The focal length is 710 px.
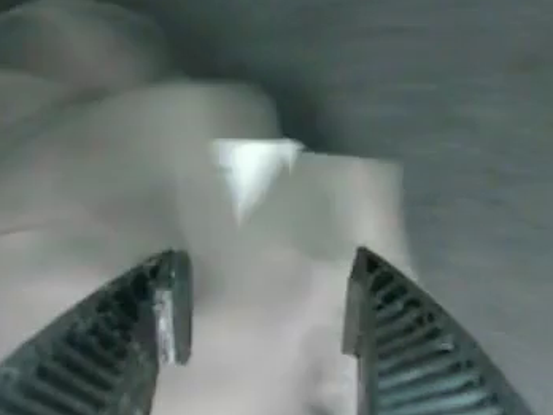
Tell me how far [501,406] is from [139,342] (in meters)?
0.051

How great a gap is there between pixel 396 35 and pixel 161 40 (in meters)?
0.053

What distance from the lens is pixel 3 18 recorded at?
15.0 cm

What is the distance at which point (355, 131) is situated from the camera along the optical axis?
16.4 cm

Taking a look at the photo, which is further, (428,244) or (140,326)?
(428,244)

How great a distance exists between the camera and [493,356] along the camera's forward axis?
178 millimetres

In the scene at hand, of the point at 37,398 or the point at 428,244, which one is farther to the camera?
the point at 428,244

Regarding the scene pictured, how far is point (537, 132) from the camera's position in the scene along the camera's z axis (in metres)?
0.168

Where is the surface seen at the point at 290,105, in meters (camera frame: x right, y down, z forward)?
(0.003, -0.023, 0.162)

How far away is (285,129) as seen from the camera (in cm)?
16.3

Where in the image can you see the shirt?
(37,196)

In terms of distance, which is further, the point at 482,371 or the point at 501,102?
the point at 501,102

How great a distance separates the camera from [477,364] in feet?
0.331

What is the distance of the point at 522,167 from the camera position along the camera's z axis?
169 mm

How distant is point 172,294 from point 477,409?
54 mm

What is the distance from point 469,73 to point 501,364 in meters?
0.070

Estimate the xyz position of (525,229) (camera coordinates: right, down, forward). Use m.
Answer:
(0.058, 0.005, 0.173)

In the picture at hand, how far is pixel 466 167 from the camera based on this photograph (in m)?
0.168
